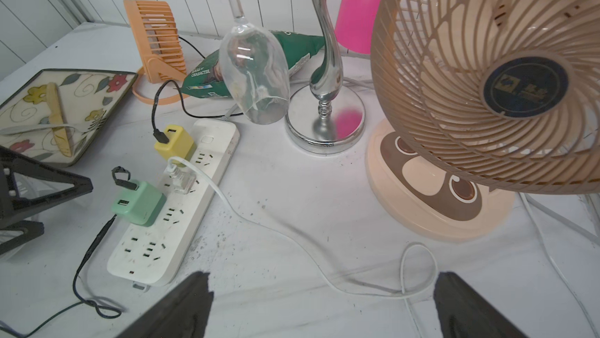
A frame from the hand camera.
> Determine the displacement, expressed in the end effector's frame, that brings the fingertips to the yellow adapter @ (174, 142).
21.0 centimeters to the left, 4.5 centimeters down, 22.5 centimeters forward
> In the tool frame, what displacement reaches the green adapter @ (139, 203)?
22.3 centimeters to the left, 8.7 centimeters down, 15.6 centimeters forward
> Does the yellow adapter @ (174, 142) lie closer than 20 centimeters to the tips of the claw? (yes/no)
no
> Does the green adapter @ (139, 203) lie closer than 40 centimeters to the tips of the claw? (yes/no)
yes
